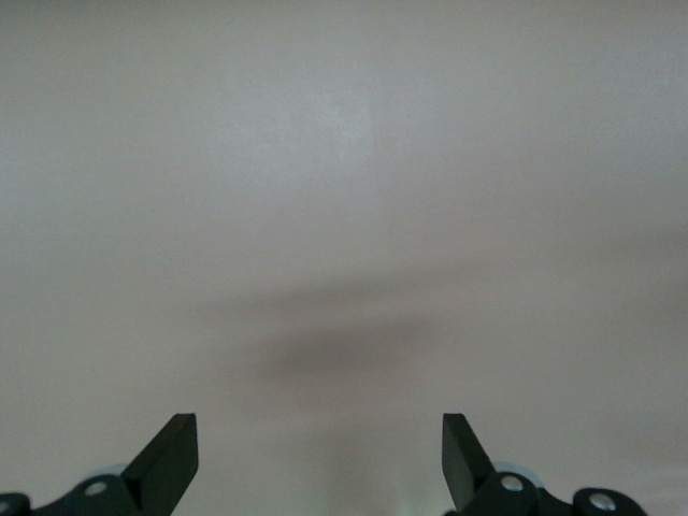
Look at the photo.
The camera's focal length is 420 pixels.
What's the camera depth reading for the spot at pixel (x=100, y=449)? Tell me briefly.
Estimated at 639 mm.
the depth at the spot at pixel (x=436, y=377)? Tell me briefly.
Roughly 634 mm from the viewpoint.
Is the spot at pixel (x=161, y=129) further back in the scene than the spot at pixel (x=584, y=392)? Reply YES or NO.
NO
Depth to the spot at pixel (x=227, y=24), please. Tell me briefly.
Maybe 537 mm.
